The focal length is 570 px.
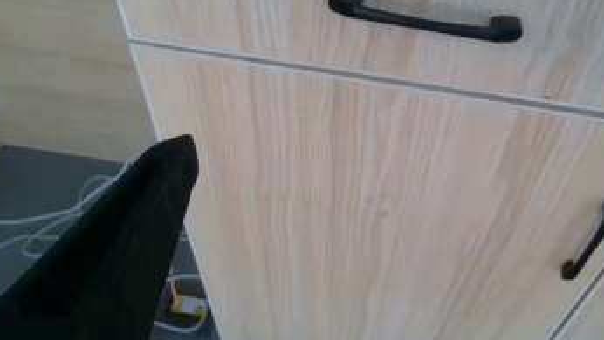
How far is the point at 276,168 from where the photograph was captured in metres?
0.533

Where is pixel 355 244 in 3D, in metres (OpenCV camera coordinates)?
(0.056, 0.079, 0.600)

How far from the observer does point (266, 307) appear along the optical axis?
0.748 metres

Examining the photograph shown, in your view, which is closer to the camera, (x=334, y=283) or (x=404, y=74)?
(x=404, y=74)

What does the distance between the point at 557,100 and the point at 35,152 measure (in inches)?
45.61

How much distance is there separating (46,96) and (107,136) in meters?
0.130

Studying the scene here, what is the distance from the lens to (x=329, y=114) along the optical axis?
468 millimetres

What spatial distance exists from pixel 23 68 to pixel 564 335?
3.285 ft

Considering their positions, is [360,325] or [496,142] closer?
[496,142]

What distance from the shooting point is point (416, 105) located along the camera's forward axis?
442mm

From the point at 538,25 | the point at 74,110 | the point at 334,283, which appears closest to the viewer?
the point at 538,25

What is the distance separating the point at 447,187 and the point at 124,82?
2.409ft

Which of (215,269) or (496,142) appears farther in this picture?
(215,269)

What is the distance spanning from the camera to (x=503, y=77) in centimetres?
40.4

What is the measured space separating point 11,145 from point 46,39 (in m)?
0.371

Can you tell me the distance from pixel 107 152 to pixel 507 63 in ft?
3.279

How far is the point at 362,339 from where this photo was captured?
767 millimetres

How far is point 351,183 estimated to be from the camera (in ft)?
1.734

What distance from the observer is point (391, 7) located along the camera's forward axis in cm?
38.3

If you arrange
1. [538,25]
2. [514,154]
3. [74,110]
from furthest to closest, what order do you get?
[74,110]
[514,154]
[538,25]

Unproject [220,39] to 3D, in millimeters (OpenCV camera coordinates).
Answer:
(-60, -98, 434)

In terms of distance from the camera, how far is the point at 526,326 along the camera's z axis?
659 millimetres

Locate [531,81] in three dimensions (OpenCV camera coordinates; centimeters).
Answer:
(16.8, -6.6, 40.1)
